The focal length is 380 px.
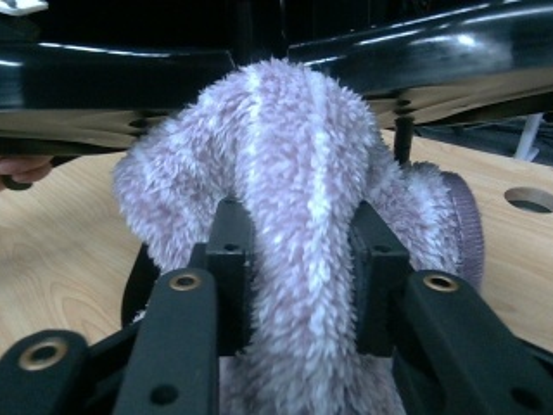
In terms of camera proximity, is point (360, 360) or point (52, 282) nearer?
point (360, 360)

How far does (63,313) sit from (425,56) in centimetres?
33.4

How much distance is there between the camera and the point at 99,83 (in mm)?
103

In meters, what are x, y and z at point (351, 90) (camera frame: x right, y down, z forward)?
(0.023, -0.036, 0.116)

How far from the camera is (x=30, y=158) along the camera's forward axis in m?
0.305

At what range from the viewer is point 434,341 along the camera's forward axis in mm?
59

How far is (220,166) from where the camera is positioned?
0.106m

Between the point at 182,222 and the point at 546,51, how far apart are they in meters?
0.106

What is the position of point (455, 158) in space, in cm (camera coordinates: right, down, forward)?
(22.7, -6.3, 49.1)

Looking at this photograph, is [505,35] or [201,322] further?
[505,35]

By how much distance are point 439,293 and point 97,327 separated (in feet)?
0.986

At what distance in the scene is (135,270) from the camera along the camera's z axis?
0.327 meters

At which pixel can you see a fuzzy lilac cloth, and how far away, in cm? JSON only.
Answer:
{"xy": [303, 215], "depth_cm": 8.8}

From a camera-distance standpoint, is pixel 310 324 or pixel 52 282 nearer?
pixel 310 324

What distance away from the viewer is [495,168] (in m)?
0.465

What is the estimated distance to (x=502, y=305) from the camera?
29.8cm

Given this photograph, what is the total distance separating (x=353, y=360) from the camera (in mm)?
80

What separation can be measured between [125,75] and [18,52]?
0.088 feet
